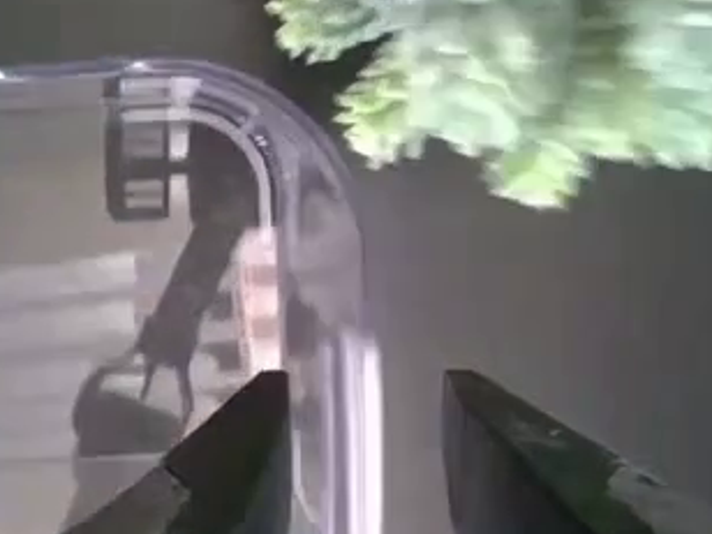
Checking the point at (574,248) against the point at (648,144), the one with less depth is the point at (648,144).
Checking the point at (49,350) against the point at (160,507), the one with less depth is the point at (160,507).
Checking the point at (162,121) against the point at (636,329), the one with less depth is the point at (162,121).
The straight-line distance between the point at (162,121) and the point at (648,144) is 13.0 cm.
The range from the camera to the point at (121,359) is 22.4 cm.
The distance of the point at (636,329) from the point at (574,248) is about 3.6 cm.
